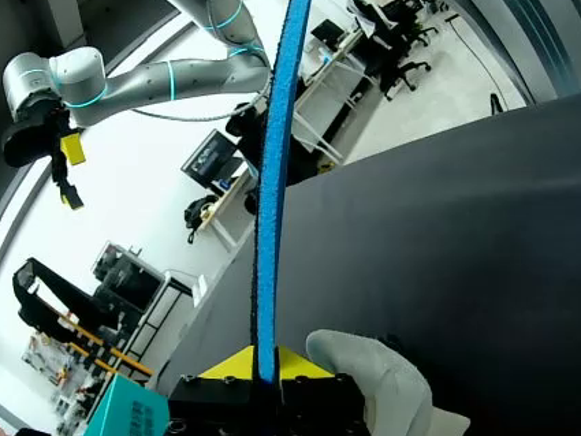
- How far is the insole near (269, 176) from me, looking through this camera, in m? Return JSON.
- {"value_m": 0.08}
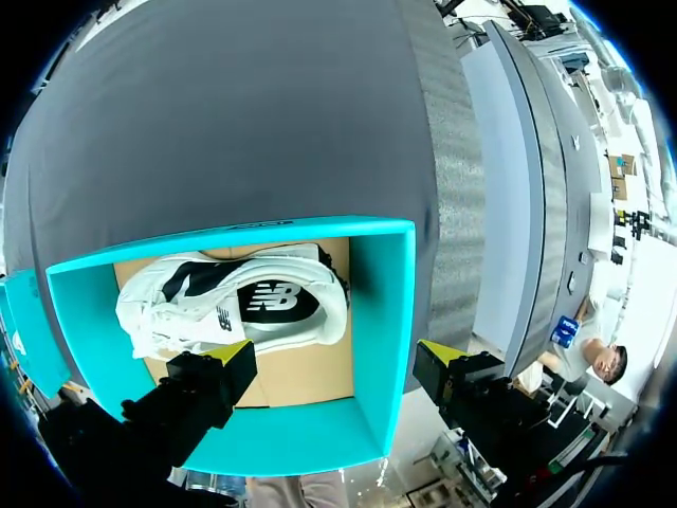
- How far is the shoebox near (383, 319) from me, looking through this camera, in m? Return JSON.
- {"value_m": 0.19}
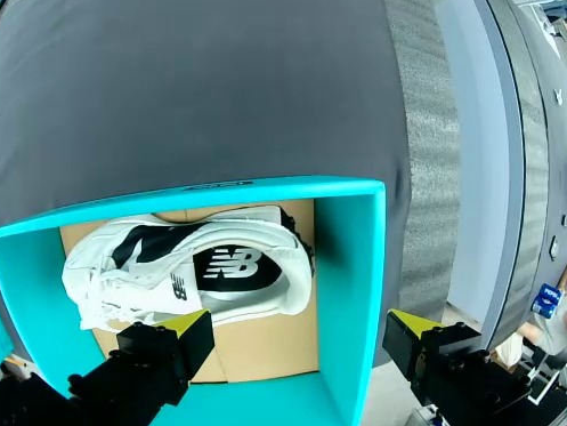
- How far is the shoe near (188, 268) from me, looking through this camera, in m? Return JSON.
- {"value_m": 0.18}
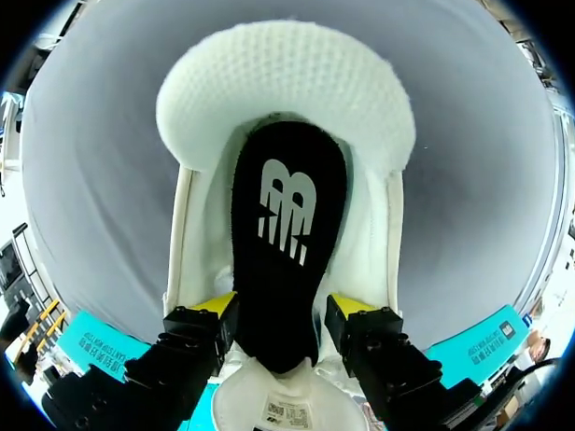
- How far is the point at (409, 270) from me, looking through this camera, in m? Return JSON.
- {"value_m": 0.16}
